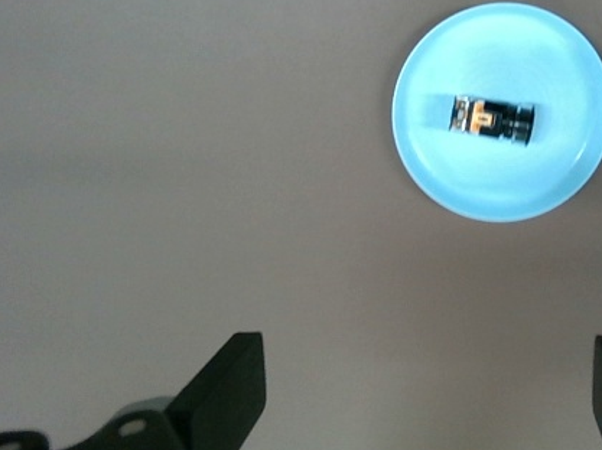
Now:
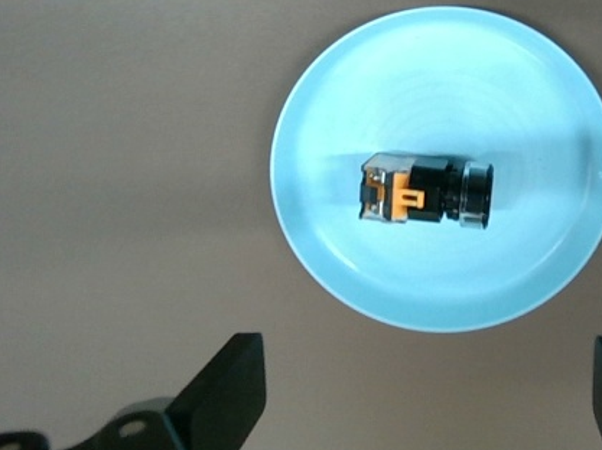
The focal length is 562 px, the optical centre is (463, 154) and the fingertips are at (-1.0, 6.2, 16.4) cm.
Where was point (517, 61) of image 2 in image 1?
[556, 45]
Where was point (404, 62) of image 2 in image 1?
[485, 37]
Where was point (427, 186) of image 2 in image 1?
[494, 112]
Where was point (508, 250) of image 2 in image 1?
[536, 170]
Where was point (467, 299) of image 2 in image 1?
[504, 202]
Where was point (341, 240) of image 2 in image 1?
[427, 152]
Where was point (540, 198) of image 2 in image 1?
[561, 136]
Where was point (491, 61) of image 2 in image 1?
[540, 43]
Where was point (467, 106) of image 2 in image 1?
[520, 70]
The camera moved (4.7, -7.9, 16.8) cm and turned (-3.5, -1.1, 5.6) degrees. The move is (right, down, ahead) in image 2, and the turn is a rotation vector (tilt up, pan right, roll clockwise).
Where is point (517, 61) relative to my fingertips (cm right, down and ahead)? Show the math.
Match in image 1: (556, 45)
Lens distortion: small
Without the rotation = (556, 45) rotated by (3.5, 1.1, -5.6) degrees = (556, -1)
Parallax in y = -1 - 61 = -62 px
Pixels from centre = -1 - 154 = -155 px
Depth = (focal length * move down - pixels from centre * move ahead) / parallax = (562 * (-7.9) - (-155) * 16.8) / (-62) = (-4439.8 - (-2604)) / (-62) = -1835.8 / (-62) = 29.6 cm
Right of the camera = (x - centre x) * depth / focal length = (517 - 463) * 29.6 / 562 = 2.8 cm
Down from the camera = (y - centre y) * depth / focal length = (61 - 154) * 29.6 / 562 = -4.9 cm
From the fingertips = (right, down, depth) - fingertips = (2.8, -4.9, 29.6) - (-1.0, 6.2, 16.4) = (3.8, -11.1, 13.2) cm
If I closed now, would that point be between the fingertips? no
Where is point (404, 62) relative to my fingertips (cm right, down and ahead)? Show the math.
Match in image 1: (485, 37)
Lens distortion: small
Without the rotation = (485, 37) rotated by (3.5, 1.1, -5.6) degrees = (483, -2)
Parallax in x = 483 - 404 = 79 px
Pixels from centre = 483 - 463 = 20 px
Depth = (focal length * move right - pixels from centre * move ahead) / parallax = (562 * 4.7 - 20 * 16.8) / 79 = (2641.4 - 336) / 79 = 2305.4 / 79 = 29.2 cm
Right of the camera = (x - centre x) * depth / focal length = (404 - 463) * 29.2 / 562 = -3.1 cm
Down from the camera = (y - centre y) * depth / focal length = (62 - 154) * 29.2 / 562 = -4.8 cm
From the fingertips = (right, down, depth) - fingertips = (-3.1, -4.8, 29.2) - (-1.0, 6.2, 16.4) = (-2.1, -11.0, 12.8) cm
If I closed now, would that point be between the fingertips? no
